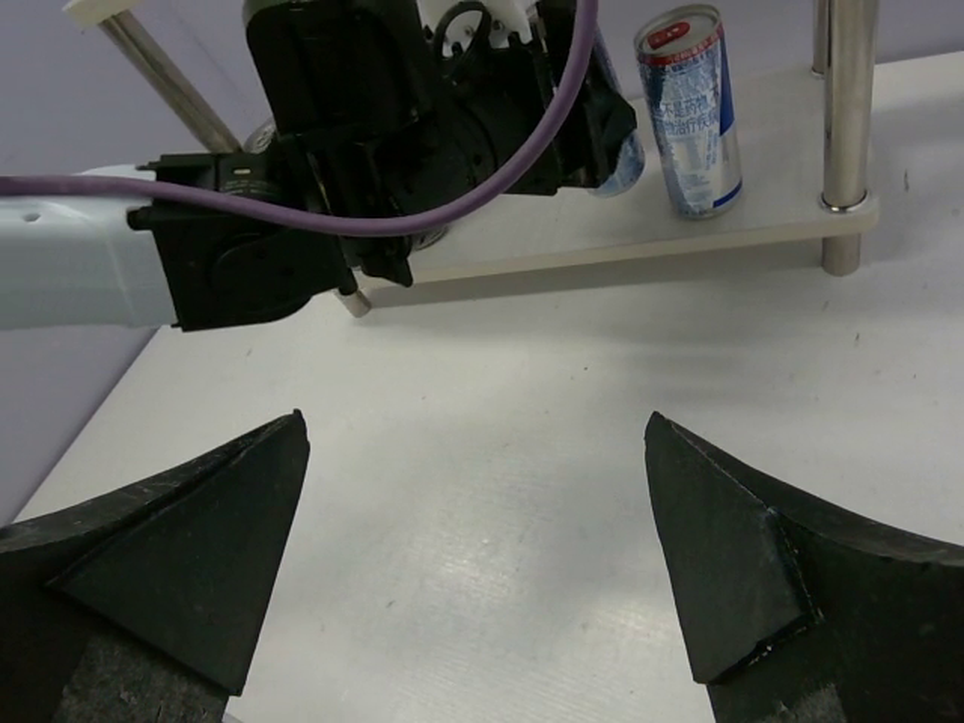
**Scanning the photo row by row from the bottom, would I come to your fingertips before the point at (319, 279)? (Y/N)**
Y.

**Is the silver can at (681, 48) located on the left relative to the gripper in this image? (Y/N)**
N.

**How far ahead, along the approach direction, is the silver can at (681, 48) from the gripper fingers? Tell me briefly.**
Estimated 280 mm.

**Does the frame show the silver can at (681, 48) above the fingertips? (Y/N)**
Y.

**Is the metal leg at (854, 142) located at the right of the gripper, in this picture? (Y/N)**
Y.

